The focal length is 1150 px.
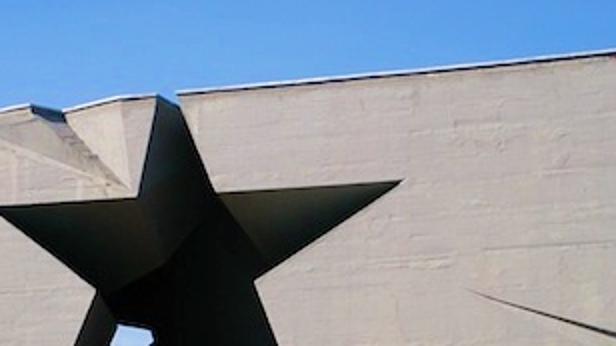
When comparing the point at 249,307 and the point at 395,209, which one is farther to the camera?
the point at 249,307

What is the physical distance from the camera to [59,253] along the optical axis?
3725cm

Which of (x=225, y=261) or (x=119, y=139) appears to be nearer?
(x=119, y=139)

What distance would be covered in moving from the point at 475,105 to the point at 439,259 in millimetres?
4494

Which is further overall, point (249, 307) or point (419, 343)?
point (249, 307)

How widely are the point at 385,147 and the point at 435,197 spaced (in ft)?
6.76

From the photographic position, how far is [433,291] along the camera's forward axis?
31.5m

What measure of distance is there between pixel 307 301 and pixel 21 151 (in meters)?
9.88

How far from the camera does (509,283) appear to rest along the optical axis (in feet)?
102

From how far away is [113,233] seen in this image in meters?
35.7

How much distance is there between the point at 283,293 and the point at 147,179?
5274mm

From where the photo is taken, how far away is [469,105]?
3247 centimetres

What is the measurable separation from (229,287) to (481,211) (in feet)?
39.4

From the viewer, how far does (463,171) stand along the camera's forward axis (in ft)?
105

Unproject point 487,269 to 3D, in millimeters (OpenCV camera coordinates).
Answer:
(4903, 2630, 31239)

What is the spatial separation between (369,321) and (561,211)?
607 cm

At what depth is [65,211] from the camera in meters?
34.6

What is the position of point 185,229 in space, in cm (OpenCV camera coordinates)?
(-401, 184, 3750)

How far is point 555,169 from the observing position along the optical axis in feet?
103

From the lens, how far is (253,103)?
33685 mm

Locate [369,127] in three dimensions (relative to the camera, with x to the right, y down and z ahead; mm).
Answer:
(1749, -1304, 32925)
